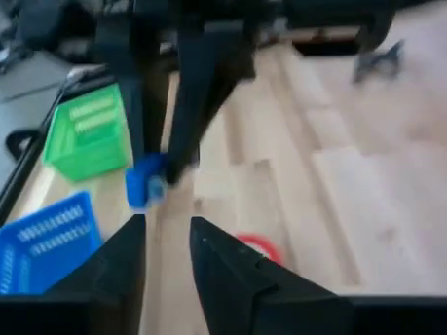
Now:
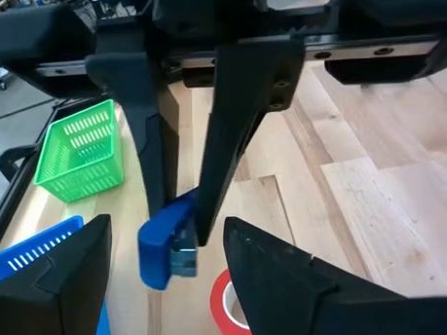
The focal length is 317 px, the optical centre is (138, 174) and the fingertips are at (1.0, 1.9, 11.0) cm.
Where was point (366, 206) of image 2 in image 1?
[350, 190]
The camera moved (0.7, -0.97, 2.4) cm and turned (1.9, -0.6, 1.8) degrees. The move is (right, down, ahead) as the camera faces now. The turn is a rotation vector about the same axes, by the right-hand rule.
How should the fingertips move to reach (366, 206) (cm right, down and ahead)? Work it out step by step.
In image 1: (350, 190)
Lens distortion: small, but the point shifts too little to triangulate reliably
Depth by eye: about 26.9 cm
Right of the camera: about 19.6 cm
Down from the camera: about 2.8 cm
Offset = (right, down, depth) - fingertips = (19.6, 2.8, 26.9) - (1.0, 1.9, 11.0) = (18.6, 0.9, 15.9) cm
Would closing now pinch that exact spot? no
